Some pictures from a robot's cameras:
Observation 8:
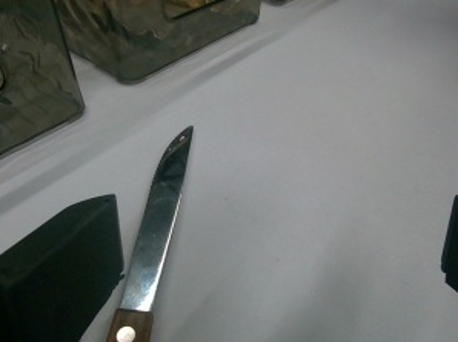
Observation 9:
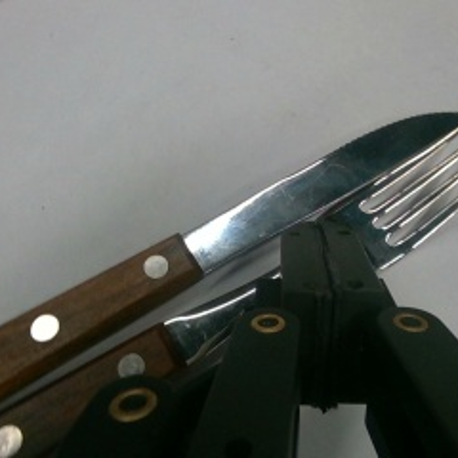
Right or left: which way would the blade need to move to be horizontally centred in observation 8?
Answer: right
